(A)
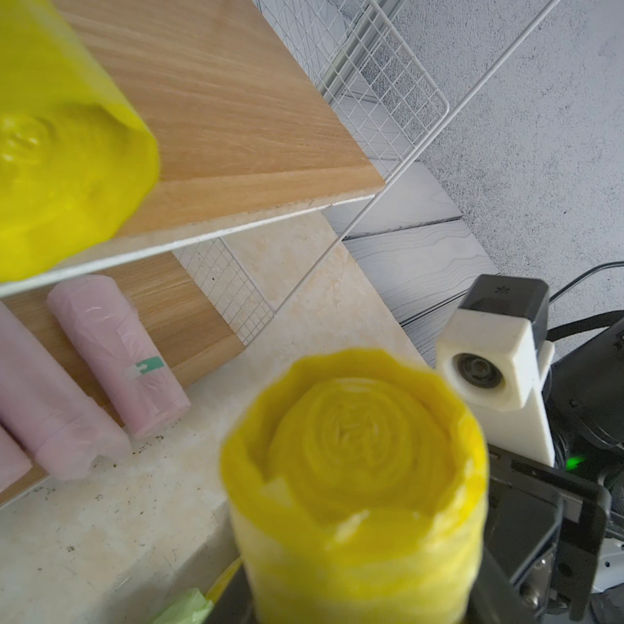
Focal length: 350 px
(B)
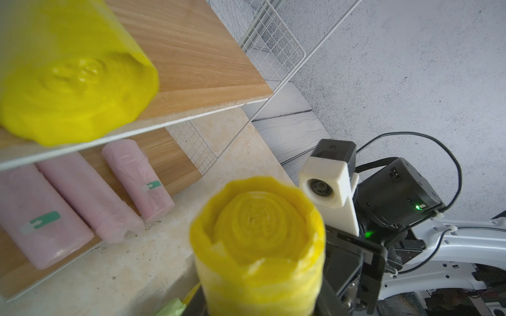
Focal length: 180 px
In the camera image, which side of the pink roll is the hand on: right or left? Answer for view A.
Right
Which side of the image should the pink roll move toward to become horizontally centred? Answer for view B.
Right
